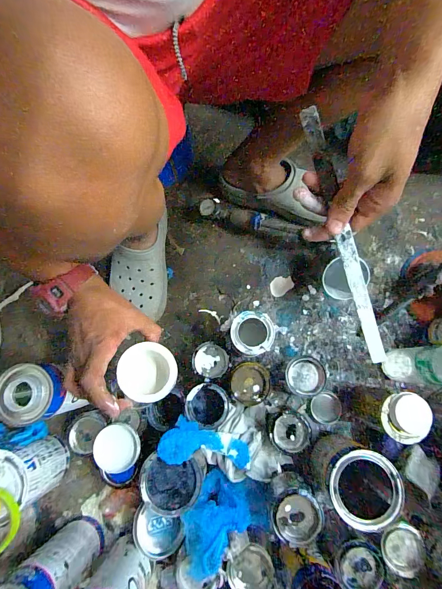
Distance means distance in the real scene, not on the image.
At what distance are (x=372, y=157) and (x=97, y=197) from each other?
0.225 m

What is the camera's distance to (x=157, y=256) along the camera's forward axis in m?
0.607

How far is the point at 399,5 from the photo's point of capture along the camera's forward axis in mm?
244

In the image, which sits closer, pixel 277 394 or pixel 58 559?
pixel 58 559

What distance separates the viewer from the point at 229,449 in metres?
0.509

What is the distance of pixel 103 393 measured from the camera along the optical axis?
32.0 centimetres

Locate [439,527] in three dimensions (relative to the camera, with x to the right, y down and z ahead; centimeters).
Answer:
(33.8, 36.1, 46.8)

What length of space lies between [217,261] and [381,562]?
22.47 inches

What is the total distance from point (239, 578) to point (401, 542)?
26.3 cm

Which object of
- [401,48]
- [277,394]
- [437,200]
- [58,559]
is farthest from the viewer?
[437,200]

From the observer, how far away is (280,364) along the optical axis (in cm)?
61.9

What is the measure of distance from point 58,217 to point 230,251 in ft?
1.711

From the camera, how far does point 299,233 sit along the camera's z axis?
0.662 meters

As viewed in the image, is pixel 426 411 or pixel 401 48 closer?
pixel 401 48

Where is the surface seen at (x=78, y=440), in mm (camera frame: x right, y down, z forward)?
(-249, 256, 530)

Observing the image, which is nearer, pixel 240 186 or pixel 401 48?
pixel 401 48

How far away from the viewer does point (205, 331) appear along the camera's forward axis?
25.28 inches

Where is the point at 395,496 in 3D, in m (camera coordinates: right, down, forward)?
(0.252, 0.292, 0.436)

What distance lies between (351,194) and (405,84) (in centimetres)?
8.8

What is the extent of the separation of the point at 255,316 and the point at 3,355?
0.527 m

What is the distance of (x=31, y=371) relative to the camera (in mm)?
432

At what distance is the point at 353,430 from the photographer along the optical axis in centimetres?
56.8

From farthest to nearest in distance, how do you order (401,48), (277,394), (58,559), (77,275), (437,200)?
(437,200) → (277,394) → (58,559) → (77,275) → (401,48)
